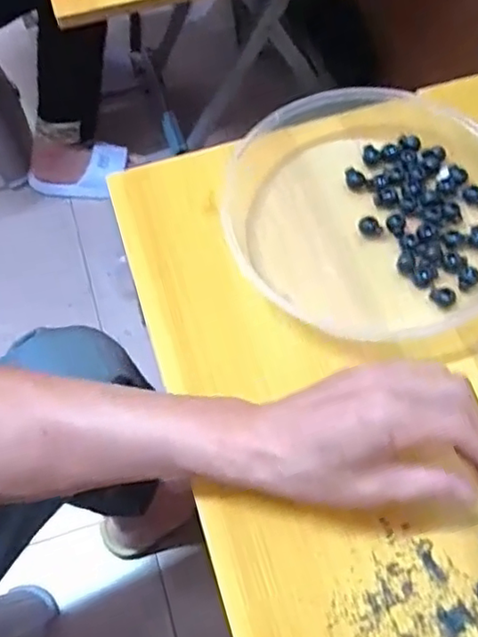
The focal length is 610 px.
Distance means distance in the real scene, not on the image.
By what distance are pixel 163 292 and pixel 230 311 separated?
0.200 feet

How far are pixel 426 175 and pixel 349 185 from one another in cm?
6.4

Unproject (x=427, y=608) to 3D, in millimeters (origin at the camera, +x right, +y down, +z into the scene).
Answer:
(113, 173, 366)

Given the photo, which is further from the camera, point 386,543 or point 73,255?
point 73,255

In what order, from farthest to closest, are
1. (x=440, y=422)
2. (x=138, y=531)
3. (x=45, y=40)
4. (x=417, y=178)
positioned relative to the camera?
(x=45, y=40) → (x=138, y=531) → (x=417, y=178) → (x=440, y=422)

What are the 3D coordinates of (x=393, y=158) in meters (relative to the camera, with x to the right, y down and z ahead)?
(0.131, -0.135, 0.514)

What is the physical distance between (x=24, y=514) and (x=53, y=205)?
0.823 meters

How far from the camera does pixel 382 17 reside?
0.964 m

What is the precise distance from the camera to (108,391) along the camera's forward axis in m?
0.371

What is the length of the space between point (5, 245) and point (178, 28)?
1.834ft

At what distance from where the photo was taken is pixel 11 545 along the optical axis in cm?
45.1

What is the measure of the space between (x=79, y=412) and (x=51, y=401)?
1.9 cm

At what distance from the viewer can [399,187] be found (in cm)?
50.0

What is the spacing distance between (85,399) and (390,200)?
29.1 centimetres

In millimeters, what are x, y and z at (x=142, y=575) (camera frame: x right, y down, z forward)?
(-136, 362, 859)

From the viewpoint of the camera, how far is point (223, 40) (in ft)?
3.977

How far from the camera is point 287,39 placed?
98.0 cm

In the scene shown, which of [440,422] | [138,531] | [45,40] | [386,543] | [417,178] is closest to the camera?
[440,422]

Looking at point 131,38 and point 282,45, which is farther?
point 131,38

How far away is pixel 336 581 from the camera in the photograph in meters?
0.374

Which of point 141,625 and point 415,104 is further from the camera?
point 141,625

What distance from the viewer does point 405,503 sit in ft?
1.283

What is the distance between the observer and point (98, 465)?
361 millimetres
